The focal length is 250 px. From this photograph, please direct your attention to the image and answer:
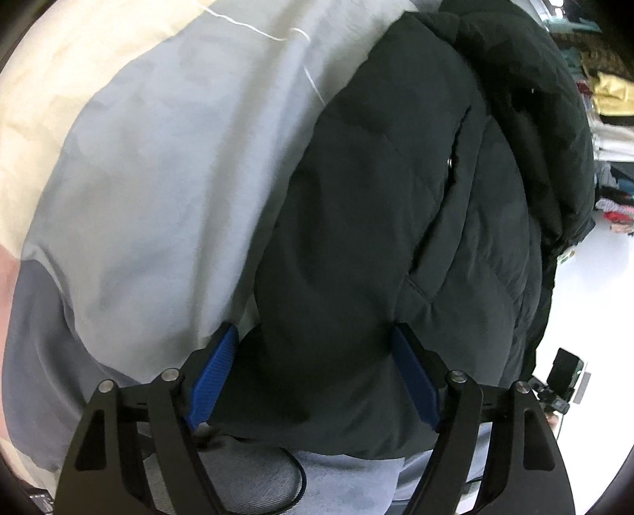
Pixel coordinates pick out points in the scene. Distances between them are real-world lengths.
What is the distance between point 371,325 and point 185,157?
12.3cm

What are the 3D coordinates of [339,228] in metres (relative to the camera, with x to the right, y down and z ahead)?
(0.011, -0.014, 0.117)

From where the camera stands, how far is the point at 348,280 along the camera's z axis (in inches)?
4.64

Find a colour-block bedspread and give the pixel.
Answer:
[158, 178]

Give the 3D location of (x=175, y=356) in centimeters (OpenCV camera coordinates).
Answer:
(-7.3, 5.1, 10.3)

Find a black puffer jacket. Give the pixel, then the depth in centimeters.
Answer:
(397, 222), 12.1 centimeters

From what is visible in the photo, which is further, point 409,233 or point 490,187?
point 490,187

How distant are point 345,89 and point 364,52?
0.149ft

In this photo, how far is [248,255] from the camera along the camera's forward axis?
0.400 ft

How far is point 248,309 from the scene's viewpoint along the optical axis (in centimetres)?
12.5

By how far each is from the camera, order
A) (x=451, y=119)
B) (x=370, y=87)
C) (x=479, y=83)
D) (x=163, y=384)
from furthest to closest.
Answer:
1. (x=479, y=83)
2. (x=451, y=119)
3. (x=370, y=87)
4. (x=163, y=384)

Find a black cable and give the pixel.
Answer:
[304,482]

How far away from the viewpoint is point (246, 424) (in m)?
0.096

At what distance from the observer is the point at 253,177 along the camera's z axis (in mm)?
109

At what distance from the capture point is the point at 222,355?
9.3 cm

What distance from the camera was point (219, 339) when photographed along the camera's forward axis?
0.097 m

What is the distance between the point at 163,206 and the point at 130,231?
0.81 inches

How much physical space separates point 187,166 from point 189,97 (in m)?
0.038

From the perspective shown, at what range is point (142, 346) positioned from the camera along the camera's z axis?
94 millimetres

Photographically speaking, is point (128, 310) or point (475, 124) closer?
point (128, 310)
